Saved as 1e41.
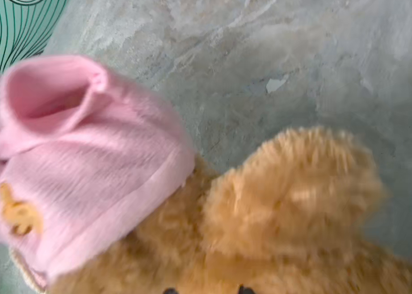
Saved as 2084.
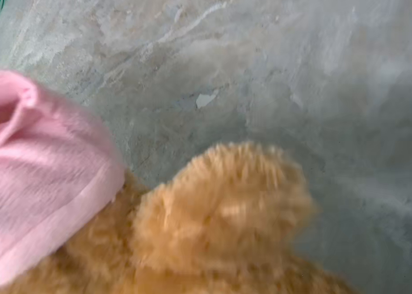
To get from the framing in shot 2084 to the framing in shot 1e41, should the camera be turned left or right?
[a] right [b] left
[b]
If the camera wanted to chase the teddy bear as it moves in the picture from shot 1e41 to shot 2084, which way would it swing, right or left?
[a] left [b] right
[a]
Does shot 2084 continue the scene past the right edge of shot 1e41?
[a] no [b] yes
[b]
